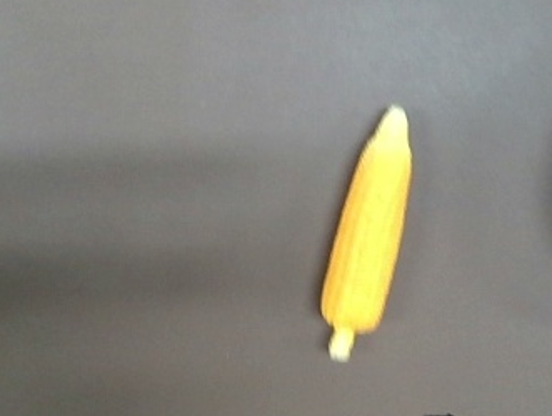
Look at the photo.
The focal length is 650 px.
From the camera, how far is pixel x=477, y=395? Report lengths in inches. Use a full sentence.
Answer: Pixel x=477, y=395 sits 22.2 in from the camera.
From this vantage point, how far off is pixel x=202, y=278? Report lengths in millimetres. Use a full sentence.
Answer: Measured from the camera, pixel x=202, y=278 is 554 mm away.
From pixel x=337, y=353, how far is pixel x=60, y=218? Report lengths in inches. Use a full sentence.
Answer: Measured point to point, pixel x=337, y=353 and pixel x=60, y=218 are 10.2 in apart.
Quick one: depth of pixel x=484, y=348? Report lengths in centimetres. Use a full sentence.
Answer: Seen from the camera, pixel x=484, y=348 lies at a depth of 55.6 cm.
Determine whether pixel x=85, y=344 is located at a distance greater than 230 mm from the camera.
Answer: yes
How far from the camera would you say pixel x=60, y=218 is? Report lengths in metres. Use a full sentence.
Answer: Looking through the camera, pixel x=60, y=218 is about 0.550 m away.
